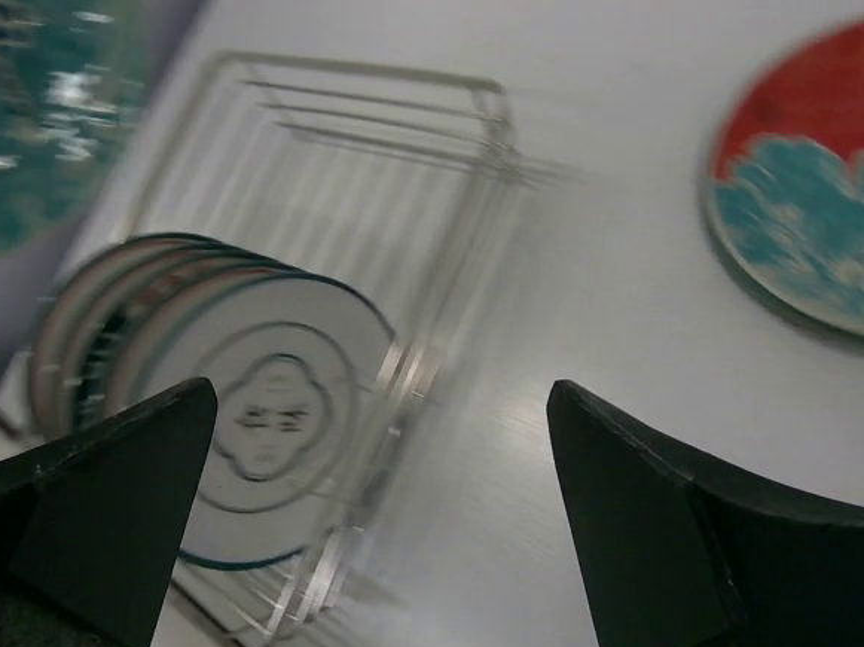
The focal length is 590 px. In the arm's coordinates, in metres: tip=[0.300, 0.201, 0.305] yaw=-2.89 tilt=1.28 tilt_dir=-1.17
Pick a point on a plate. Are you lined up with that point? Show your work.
Plate: pixel (785, 173)
Where the gripper would land if lowered straight down: (584, 486)
Offset right in the image: about 0.150 m
Offset up in the image: about 0.181 m
Image right, in the arm's axes = (cos(yaw), sin(yaw)) = (cos(-2.89), sin(-2.89)) = (-0.969, -0.249)
Image up, in the arm's axes = (-sin(yaw), cos(yaw)) = (0.249, -0.969)
Move = offset right * image right + offset up * image up = 0.150 * (-0.969, -0.249) + 0.181 * (0.249, -0.969) = (-0.100, -0.213) m
Target = tip + move = (0.300, 0.201) + (-0.100, -0.213) = (0.200, -0.012) m
Length of the move = sqrt((-0.100)^2 + (-0.213)^2) = 0.235 m
Lined up (within 0.02 m)? 0.235 >= 0.02, so no
